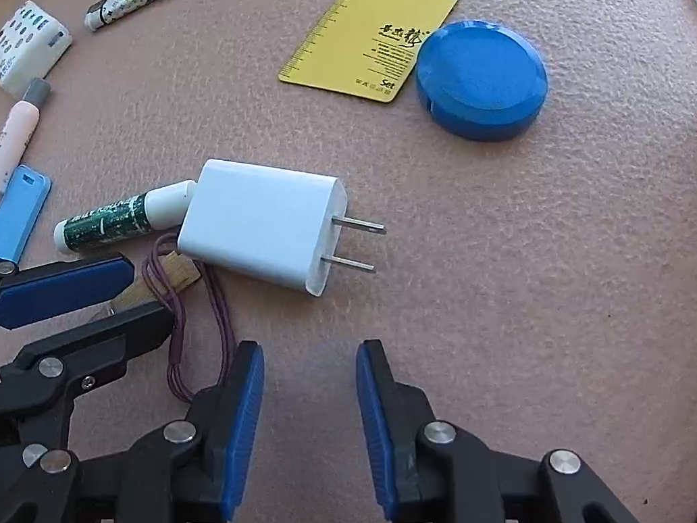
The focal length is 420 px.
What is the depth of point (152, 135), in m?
0.17
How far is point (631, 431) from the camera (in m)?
0.10
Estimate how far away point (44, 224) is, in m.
0.18
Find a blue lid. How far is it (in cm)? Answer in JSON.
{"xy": [481, 78], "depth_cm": 12.7}
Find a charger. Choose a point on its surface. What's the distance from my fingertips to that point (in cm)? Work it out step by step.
Where the fingertips would meet: at (312, 363), depth ~ 12.9 cm
Charger: at (259, 221), depth ~ 12.5 cm
Ahead = object depth - fingertip depth = 12.5 - 12.9 = -0.4 cm
Right of the fingertips ~ -1.6 cm
Down from the fingertips ~ -4.5 cm
Distance = sqrt(ahead**2 + right**2 + down**2) = sqrt((-0.4)**2 + (-1.6)**2 + (-4.5)**2) = 4.8 cm
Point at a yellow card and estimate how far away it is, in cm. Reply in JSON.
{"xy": [360, 50], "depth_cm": 15.5}
